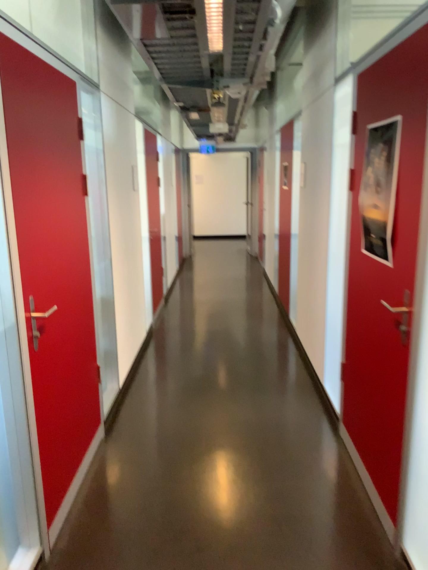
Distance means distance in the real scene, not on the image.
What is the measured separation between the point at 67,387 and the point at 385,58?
83.2 inches

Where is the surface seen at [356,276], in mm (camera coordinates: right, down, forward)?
(731, -13, 2406)

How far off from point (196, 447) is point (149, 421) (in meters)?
0.46

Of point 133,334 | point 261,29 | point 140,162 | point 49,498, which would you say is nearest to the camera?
point 49,498

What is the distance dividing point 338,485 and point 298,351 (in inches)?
73.1

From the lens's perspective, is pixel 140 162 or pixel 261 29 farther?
pixel 140 162

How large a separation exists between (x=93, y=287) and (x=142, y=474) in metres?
1.20

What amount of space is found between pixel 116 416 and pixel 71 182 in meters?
1.61

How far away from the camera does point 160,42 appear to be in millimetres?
2723

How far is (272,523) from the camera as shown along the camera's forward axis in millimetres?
2184

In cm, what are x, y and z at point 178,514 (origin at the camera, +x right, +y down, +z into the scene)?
(-16, 112, 224)

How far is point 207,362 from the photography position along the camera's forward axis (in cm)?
406

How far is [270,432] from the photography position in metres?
2.96

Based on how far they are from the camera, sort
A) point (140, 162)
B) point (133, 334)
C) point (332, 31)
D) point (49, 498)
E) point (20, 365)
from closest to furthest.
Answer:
point (20, 365) < point (49, 498) < point (332, 31) < point (133, 334) < point (140, 162)

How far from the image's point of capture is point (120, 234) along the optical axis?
3.77 metres

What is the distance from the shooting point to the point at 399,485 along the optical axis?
6.20ft

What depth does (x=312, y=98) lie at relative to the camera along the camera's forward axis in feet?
11.9

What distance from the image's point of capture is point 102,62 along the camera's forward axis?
10.8 ft

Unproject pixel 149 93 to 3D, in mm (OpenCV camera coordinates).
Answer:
(-662, -1926, 4906)

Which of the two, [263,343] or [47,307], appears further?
[263,343]

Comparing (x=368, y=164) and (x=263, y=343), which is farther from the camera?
(x=263, y=343)

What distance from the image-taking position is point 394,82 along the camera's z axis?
1.91m

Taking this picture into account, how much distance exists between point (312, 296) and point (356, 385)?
58.4 inches
